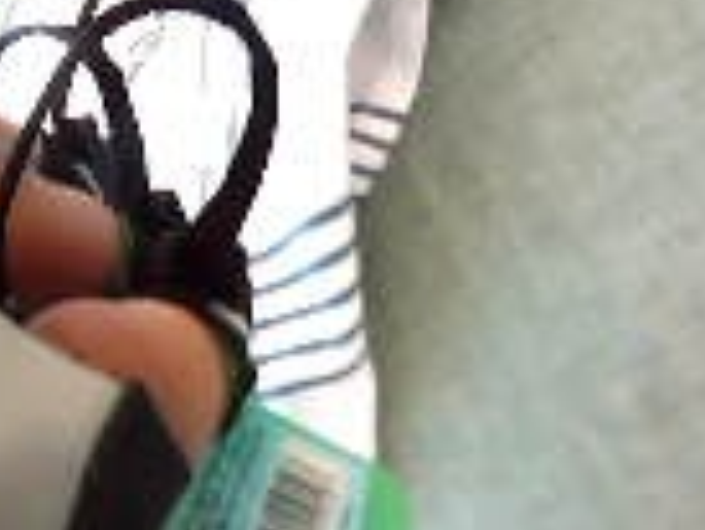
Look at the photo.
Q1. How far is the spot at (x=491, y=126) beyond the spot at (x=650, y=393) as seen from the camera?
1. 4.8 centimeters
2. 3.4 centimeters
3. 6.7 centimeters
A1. 1

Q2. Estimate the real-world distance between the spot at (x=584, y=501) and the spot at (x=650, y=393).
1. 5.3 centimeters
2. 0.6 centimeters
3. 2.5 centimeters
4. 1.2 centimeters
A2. 1

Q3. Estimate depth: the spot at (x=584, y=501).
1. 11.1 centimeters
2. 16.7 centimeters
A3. 1

